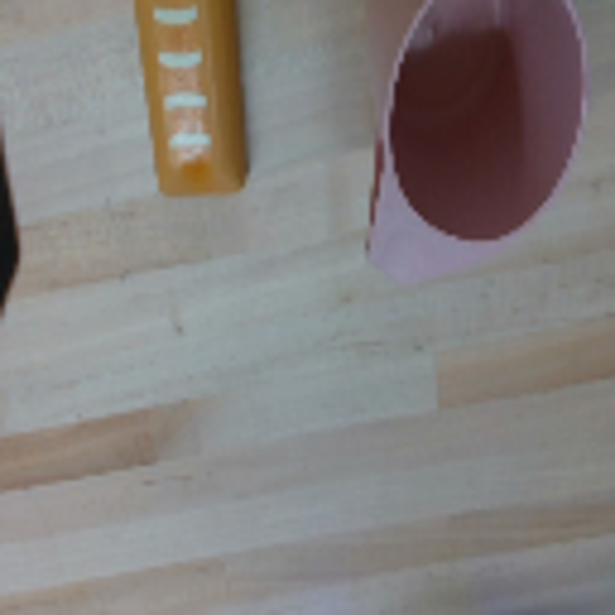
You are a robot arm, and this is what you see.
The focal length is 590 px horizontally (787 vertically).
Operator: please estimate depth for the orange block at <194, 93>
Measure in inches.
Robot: 12
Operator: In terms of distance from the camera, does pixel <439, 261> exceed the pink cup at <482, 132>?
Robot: No
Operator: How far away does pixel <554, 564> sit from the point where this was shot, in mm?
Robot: 447
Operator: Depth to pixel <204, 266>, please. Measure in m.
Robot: 0.37
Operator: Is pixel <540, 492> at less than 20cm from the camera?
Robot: No
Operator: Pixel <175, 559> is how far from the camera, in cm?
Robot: 45
